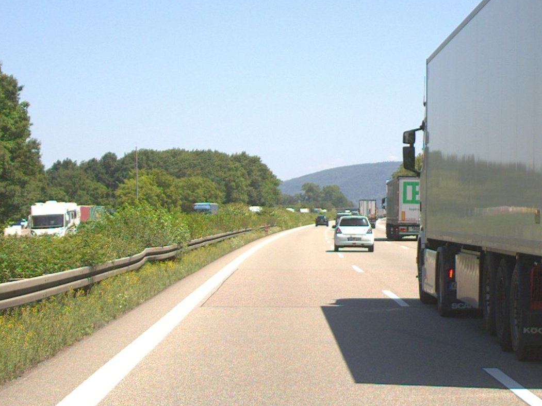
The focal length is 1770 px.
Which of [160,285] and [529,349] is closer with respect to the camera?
[529,349]

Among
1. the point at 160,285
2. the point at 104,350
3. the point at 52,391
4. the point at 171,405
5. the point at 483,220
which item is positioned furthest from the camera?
the point at 160,285

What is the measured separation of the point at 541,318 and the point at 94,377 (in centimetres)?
446

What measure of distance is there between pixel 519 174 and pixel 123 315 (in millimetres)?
8256

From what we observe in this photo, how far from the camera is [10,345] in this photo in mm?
17043

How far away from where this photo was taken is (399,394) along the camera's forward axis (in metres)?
15.0

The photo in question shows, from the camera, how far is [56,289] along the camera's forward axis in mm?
22961

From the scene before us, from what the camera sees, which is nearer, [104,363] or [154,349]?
[104,363]

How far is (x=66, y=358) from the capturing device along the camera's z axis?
18644mm

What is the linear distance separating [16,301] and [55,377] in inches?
144

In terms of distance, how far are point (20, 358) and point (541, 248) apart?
16.7ft

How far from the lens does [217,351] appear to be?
19.4m

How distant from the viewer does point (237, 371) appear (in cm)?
1706

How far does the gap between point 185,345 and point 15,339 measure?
2816mm

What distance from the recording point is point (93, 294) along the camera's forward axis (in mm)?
24758

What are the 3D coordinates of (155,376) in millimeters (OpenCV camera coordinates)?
(-1080, 1615, 16515)

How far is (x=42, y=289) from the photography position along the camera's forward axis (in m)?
21.9

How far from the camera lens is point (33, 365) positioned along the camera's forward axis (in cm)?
1683

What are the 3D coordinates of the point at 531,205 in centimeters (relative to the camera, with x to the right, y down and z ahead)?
(261, 3, 1769)

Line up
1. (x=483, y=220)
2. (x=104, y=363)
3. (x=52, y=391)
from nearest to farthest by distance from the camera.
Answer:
(x=52, y=391) < (x=104, y=363) < (x=483, y=220)

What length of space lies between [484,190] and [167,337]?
4366 mm

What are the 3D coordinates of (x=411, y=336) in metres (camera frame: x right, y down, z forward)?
(1.75, 1.66, 21.96)

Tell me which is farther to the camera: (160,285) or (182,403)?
(160,285)
